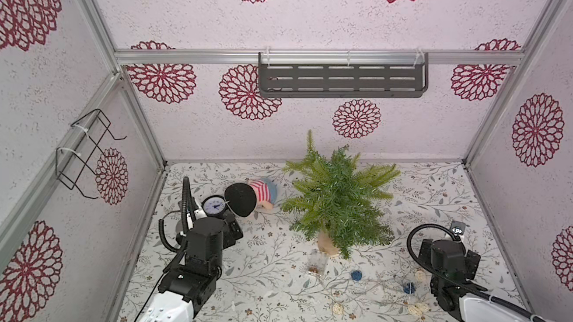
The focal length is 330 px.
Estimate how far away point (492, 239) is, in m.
1.026
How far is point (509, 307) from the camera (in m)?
0.549
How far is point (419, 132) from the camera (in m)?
1.192
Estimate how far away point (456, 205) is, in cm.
111.5
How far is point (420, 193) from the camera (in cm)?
115.1
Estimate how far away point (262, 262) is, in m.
0.977
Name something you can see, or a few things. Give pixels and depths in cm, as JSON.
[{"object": "small green christmas tree", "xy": [339, 199], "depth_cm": 75.8}]
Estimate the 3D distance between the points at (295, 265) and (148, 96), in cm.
72.2
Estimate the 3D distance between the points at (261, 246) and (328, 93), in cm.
50.4
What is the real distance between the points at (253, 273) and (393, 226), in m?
0.468
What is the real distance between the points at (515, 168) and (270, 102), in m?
0.814
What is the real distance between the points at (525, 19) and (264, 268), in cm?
100.4
